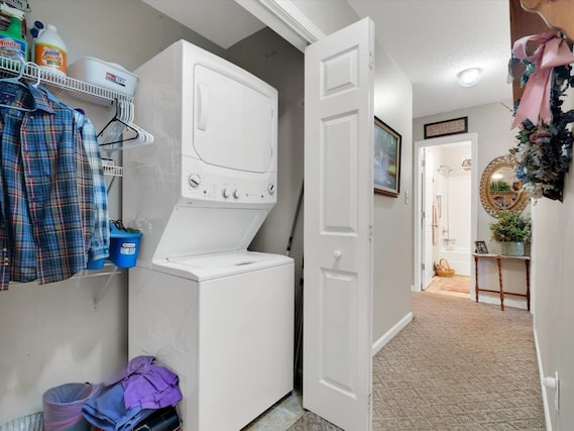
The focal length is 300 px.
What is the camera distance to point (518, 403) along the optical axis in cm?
189

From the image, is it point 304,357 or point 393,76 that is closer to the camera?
point 304,357

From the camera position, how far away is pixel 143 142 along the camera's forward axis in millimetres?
1469

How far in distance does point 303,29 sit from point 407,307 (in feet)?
9.16

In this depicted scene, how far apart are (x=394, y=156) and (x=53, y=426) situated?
3.01m

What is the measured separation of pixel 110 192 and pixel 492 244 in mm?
4398

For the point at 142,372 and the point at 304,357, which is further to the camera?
the point at 304,357

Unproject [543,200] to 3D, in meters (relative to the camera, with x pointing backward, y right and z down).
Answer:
(-2.16, 1.78, -0.11)

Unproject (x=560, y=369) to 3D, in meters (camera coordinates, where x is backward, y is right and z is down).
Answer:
(-1.28, 1.11, 0.63)

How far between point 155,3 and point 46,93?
1085 millimetres

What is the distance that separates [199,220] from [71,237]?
23.5 inches

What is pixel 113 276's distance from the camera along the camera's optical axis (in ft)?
5.75

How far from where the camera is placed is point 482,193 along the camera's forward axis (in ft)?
13.4

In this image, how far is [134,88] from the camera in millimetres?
1622

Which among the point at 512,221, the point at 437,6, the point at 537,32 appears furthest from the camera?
the point at 512,221

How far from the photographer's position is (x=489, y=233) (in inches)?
159

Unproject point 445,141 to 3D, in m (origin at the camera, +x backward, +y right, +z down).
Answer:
(-4.29, 2.21, -1.03)

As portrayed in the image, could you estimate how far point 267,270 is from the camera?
1.66m

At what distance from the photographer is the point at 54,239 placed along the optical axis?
1.13 m

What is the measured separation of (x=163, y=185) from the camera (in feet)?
4.88

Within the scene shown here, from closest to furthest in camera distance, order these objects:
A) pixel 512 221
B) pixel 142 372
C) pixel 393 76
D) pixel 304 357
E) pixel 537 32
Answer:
pixel 537 32
pixel 142 372
pixel 304 357
pixel 393 76
pixel 512 221

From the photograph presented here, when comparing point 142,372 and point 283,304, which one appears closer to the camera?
point 142,372

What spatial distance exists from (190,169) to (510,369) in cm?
267
